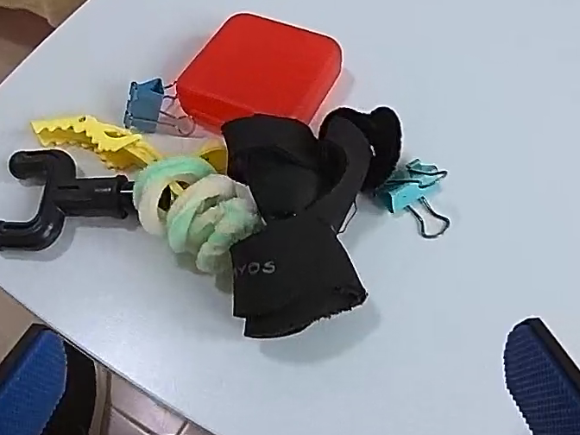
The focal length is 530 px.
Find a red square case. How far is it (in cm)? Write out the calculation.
Position in the image: (261, 70)
Endpoints: (190, 61), (325, 100)
Apparent size = sqrt((325 - 190)^2 + (100 - 61)^2) = 141 px
True size: about 6.6 cm
Distance = focal length * true size / apparent size = 530 * 6.6 / 141 = 24.8 cm
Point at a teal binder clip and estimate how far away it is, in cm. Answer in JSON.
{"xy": [407, 191], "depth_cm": 21.1}
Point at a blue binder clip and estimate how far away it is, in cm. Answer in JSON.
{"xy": [148, 104], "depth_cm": 23.3}
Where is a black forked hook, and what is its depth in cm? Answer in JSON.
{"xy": [53, 204], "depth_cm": 21.2}
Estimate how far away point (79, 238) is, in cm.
21.5
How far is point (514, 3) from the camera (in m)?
0.290
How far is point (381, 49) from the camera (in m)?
0.269
